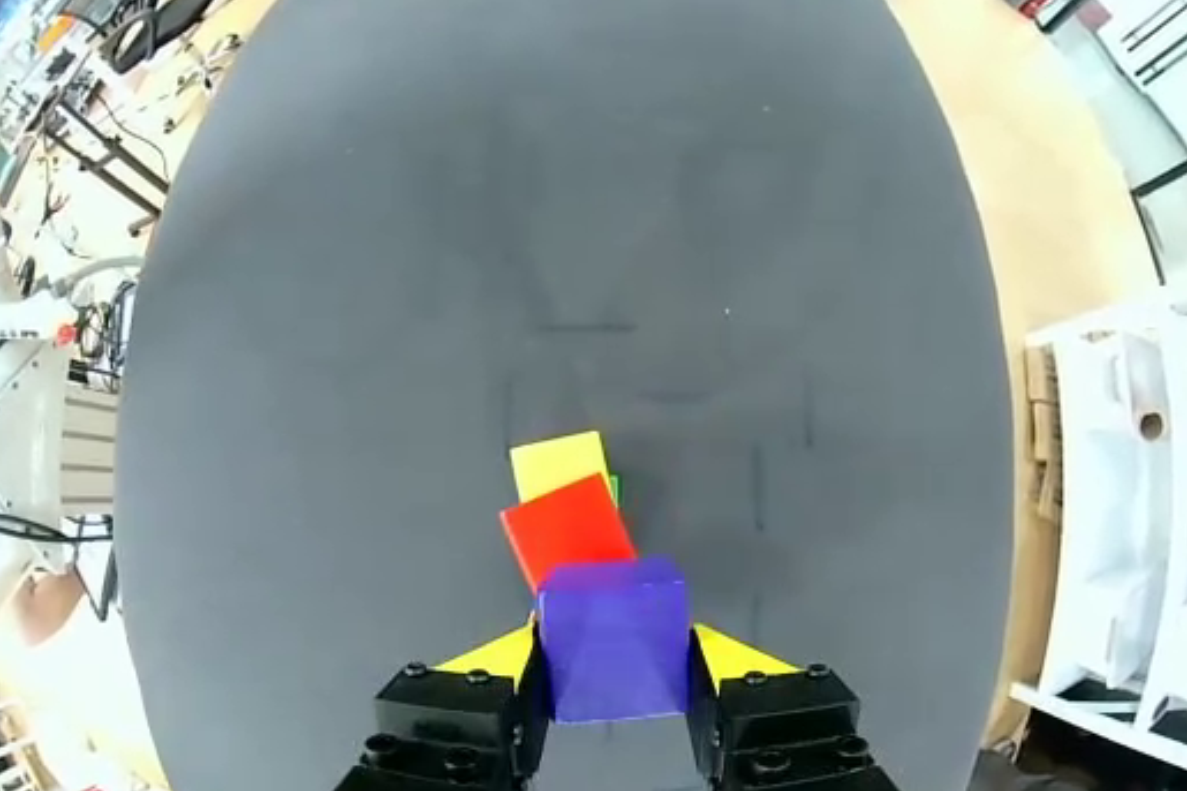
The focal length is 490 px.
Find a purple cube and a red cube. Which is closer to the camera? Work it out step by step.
Purple cube: at (614, 637), depth ≈ 9.5 cm
Red cube: at (565, 531), depth ≈ 12.8 cm
Compare the depths: 9.5 < 12.8
Closer: purple cube
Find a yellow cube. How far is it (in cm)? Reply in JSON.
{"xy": [556, 464], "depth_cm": 15.9}
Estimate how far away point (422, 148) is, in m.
0.246
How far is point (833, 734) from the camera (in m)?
0.067
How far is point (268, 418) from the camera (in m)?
0.228
